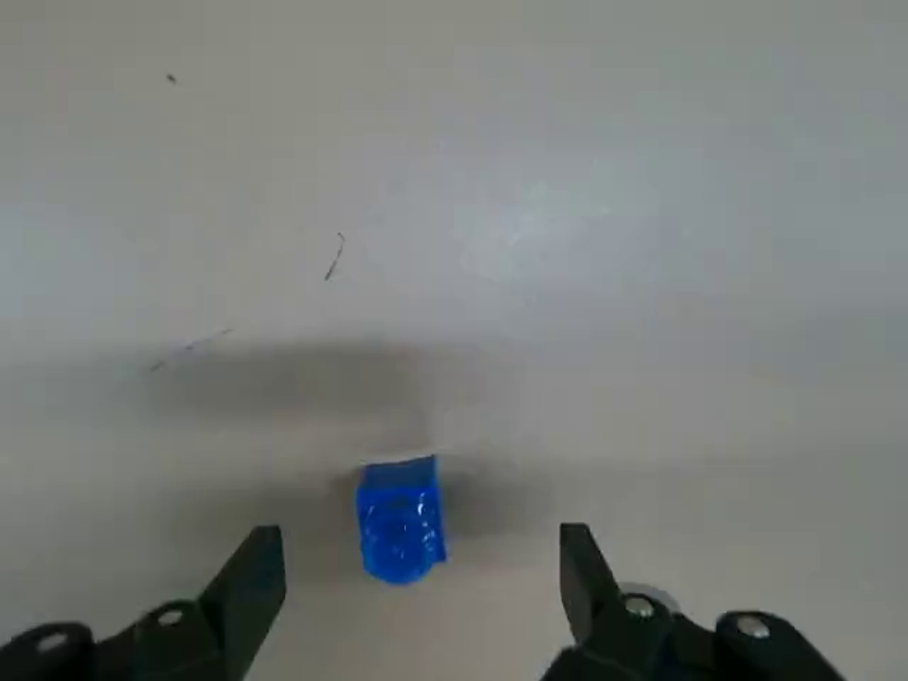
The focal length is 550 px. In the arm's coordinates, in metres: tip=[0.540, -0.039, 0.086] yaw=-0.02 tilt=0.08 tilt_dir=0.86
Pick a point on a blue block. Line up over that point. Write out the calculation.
Blue block: at (399, 519)
Where the gripper would land: (426, 486)
Error right in the image ~ -0.010 m
Error up in the image ~ -0.008 m
Image right, in the arm's axes = (cos(yaw), sin(yaw)) = (cos(-0.02), sin(-0.02)) = (1.000, -0.020)
Image up, in the arm's axes = (-sin(yaw), cos(yaw)) = (0.020, 1.000)
Move = error right * image right + error up * image up = -0.010 * (1.000, -0.020) + (-0.008) * (0.020, 1.000) = (-0.010, -0.008) m
New position = tip + move = (0.540, -0.039) + (-0.010, -0.008) = (0.530, -0.047) m
Length of the move = sqrt((-0.010)**2 + (-0.008)**2) = 0.013 m
Already lined up (within 0.02 m)? 0.013 < 0.02, so yes
